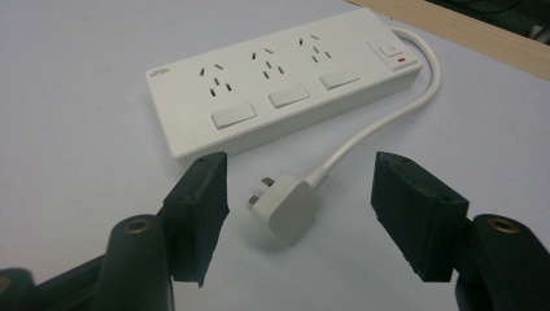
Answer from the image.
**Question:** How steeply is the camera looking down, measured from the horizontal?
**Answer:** 61°

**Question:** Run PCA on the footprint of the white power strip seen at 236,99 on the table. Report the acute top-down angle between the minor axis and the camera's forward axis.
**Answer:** 26°

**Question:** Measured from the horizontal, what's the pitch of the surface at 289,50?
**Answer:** 1°

